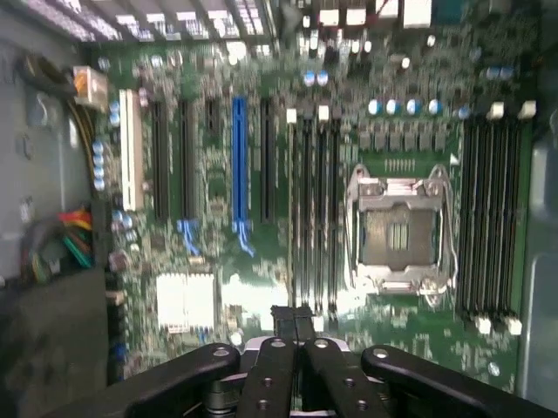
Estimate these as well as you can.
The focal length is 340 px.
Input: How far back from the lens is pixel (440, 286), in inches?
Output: 9.9 in
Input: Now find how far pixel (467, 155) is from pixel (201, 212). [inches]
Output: 7.8 in
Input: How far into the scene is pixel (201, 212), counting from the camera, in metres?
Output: 0.264 m
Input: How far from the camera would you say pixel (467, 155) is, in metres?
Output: 0.239 m
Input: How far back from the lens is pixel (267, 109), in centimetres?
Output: 24.8 cm
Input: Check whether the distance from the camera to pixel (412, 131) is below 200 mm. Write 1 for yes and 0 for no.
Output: 0
